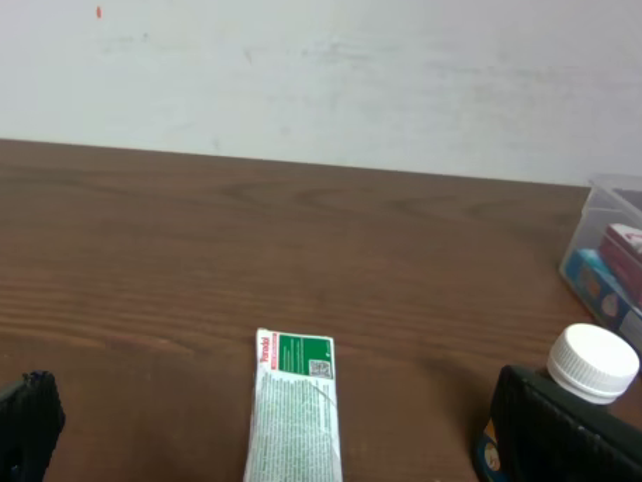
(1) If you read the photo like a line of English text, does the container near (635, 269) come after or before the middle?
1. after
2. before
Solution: 1. after
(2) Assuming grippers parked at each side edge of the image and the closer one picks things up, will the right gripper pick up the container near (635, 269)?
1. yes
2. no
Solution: 1. yes
